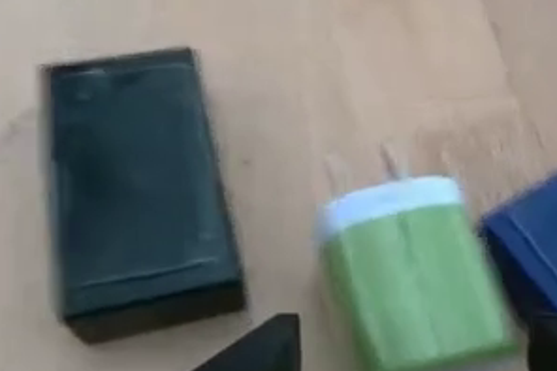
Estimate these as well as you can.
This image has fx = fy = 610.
**Is the black block at (x=149, y=266) thinner than 1.4 cm across?**
No.

**which direction does the black block at (x=149, y=266) need to be dragged to reach the green block at (x=413, y=277), right or left?**
Right.

